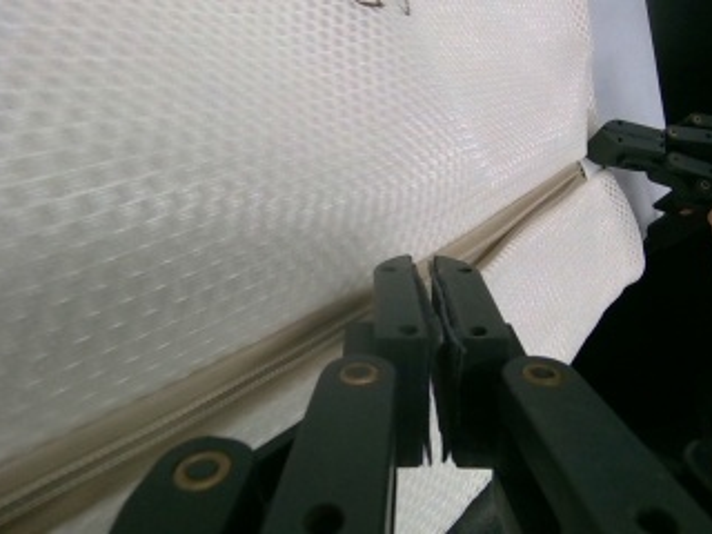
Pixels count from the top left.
Calculate the distance from the spot at <390, 383> to the spot at <426, 379>. Answer in cm. -> Roughly 1.3 centimetres in a straight line.
closer one? the spot at <390, 383> / the spot at <544, 72> -> Should be the spot at <390, 383>.
Which is farther away in this picture, the spot at <70, 78> or the spot at <294, 314>? -> The spot at <294, 314>, it's more distant.
please estimate depth for the spot at <426, 379>
Answer in cm. -> 8.0 centimetres, roughly.
Along the viewing direction, how far away is the spot at <641, 330>, in cm? -> That's 42.6 centimetres.
Estimate the real-world distance between the spot at <477, 63> and the spot at <544, 72>. Answer in cm. -> roughly 6.7 centimetres
The spot at <477, 63> is how far from the camera, in cm? -> Roughly 20.1 centimetres from the viewpoint.
